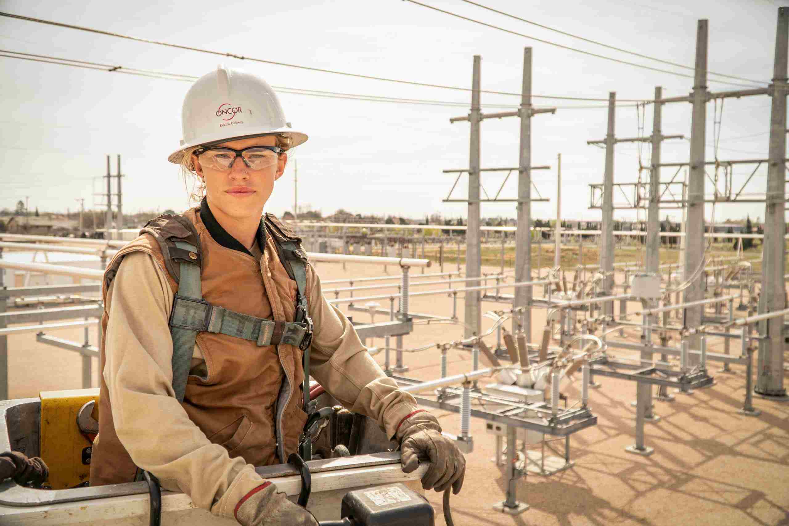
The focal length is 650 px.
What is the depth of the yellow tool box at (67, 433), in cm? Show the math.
Edge pixels: (69, 390), (70, 488)
Physical span ≈ 27.5 cm
Apparent span = sqrt((70 - 69)^2 + (488 - 390)^2) = 98 px
Distance = focal length * physical span / apparent span = 650 * 27.5 / 98 = 182.4 cm
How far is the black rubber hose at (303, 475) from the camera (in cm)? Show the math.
Edge pixels: (293, 453), (305, 507)
Physical span ≈ 11.3 cm
Apparent span = sqrt((305 - 293)^2 + (507 - 453)^2) = 55 px
Distance = focal length * physical span / apparent span = 650 * 11.3 / 55 = 133.5 cm
